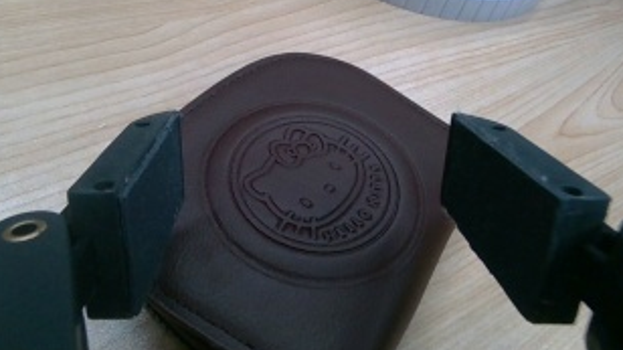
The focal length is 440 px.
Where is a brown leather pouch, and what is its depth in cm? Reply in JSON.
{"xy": [314, 225], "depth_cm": 11.6}
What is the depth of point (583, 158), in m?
0.190
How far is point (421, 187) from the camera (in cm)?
13.0
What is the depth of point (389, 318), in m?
0.105
